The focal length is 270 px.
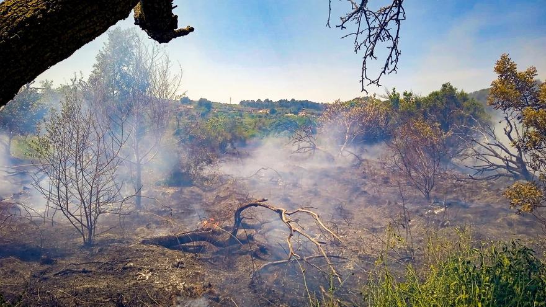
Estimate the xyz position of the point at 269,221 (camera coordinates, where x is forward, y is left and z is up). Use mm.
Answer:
(8375, 106, -2126)

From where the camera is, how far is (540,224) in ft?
25.5

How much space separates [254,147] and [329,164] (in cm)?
713

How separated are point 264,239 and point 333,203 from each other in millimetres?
4218

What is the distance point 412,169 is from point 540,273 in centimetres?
1001

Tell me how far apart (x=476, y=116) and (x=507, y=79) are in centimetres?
968

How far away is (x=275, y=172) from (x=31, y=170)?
12941mm

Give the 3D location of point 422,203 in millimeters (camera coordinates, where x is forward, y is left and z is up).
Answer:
(10156, -5637, -1899)

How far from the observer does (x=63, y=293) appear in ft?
15.0

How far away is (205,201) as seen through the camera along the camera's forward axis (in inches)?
439

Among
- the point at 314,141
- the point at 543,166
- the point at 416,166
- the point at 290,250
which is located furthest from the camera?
the point at 314,141

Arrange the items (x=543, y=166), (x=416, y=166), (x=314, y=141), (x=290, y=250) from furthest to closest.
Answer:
(x=314, y=141), (x=416, y=166), (x=543, y=166), (x=290, y=250)

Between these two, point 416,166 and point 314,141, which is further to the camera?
point 314,141

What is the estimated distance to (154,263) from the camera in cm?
601

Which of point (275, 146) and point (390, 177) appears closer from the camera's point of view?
point (390, 177)

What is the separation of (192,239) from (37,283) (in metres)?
3.03

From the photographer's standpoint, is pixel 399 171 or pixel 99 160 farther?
pixel 399 171

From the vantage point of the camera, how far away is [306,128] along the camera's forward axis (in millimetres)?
16984

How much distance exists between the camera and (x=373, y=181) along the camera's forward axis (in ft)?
42.3

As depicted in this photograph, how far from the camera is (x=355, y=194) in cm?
1171

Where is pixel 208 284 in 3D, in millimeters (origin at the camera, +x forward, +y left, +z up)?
(5328, 1285, -2595)

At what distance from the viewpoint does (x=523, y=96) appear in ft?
27.5

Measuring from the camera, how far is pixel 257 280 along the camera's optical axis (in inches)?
217
